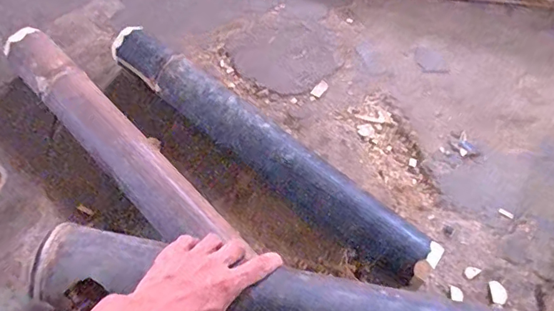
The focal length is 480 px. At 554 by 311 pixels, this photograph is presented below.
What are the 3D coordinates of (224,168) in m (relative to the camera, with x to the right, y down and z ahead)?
(-0.073, 0.019, 0.670)

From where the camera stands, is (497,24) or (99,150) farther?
(497,24)

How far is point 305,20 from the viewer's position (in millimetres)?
829

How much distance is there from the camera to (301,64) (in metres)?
0.784

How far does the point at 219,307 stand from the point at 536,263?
1.495 feet

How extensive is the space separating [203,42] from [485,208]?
504 mm

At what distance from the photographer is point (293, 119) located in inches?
29.06

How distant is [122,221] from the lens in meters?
0.629

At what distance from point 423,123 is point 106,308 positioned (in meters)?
0.537

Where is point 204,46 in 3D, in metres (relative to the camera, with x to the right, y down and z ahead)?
(-0.118, -0.179, 0.791)

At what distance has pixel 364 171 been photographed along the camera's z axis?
2.294 ft

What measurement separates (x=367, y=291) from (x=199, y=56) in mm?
474

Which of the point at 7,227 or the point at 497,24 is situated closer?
the point at 7,227

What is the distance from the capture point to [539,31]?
2.764ft

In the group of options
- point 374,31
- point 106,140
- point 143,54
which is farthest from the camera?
point 374,31

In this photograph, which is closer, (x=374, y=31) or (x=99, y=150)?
(x=99, y=150)

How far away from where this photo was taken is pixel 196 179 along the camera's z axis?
2.247ft

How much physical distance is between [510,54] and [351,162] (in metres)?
0.362

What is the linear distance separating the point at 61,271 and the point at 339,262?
1.075 feet

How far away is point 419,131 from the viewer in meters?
0.741

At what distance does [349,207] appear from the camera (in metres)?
0.619

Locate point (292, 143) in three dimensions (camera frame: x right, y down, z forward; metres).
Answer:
(0.020, -0.015, 0.643)

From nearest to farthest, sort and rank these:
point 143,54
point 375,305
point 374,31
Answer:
point 375,305 → point 143,54 → point 374,31
